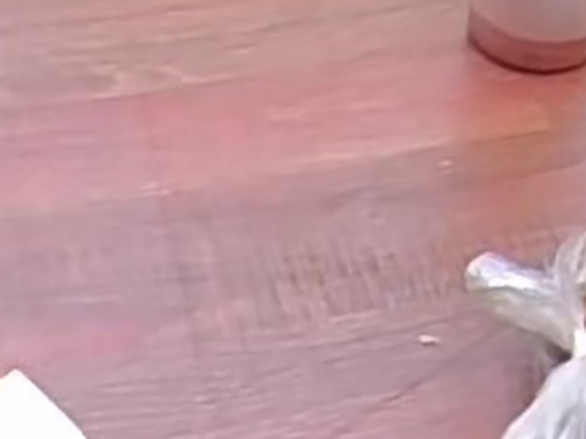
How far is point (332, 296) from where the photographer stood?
1.270ft

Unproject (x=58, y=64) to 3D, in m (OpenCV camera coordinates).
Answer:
(-0.082, -0.055, 0.461)

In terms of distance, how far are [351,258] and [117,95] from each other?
109 mm

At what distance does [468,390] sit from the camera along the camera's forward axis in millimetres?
362

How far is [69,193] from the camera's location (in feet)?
1.366

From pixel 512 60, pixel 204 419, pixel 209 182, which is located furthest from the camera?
pixel 512 60

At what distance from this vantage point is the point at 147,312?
38.1 cm

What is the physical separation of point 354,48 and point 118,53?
8.4 cm

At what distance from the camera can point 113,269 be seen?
0.394 meters

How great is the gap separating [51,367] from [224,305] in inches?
2.09

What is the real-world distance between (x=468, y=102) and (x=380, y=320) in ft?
0.344

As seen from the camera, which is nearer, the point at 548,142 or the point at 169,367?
the point at 169,367

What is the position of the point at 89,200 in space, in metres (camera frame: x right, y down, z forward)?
(-0.064, -0.006, 0.414)

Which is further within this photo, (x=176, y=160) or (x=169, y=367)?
(x=176, y=160)

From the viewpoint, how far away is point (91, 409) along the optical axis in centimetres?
35.5

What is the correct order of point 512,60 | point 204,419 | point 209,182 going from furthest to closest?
point 512,60
point 209,182
point 204,419

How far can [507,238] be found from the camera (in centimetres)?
40.5

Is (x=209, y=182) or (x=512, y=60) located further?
(x=512, y=60)

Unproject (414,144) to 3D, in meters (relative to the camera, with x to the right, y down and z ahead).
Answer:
(0.040, -0.025, 0.437)

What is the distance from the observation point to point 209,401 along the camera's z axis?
35.9 cm

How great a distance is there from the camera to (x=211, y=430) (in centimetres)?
35.3

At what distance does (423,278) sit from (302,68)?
10.6cm

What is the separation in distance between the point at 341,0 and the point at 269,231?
0.122m
